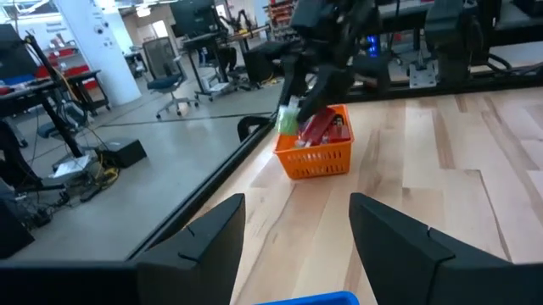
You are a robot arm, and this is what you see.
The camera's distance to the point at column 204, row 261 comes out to 0.2 ft.
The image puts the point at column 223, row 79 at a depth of 14.3 ft.
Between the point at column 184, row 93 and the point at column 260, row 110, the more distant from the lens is the point at column 184, row 93.
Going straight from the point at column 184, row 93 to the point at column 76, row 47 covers 6.8 ft.
